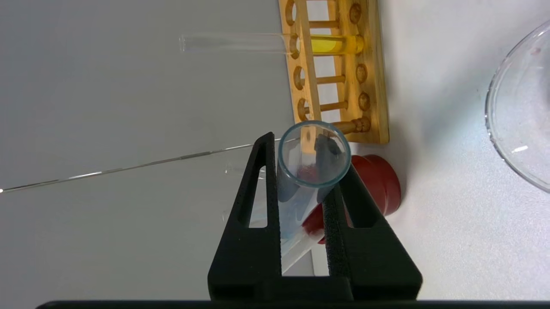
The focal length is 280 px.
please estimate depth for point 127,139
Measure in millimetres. 394 mm
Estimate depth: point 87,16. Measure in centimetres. 36.0 cm
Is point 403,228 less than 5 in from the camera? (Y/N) N
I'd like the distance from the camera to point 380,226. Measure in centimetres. 8.0 cm
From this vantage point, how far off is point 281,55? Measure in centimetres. 47.3 cm
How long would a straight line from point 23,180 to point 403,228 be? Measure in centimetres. 46.5 cm
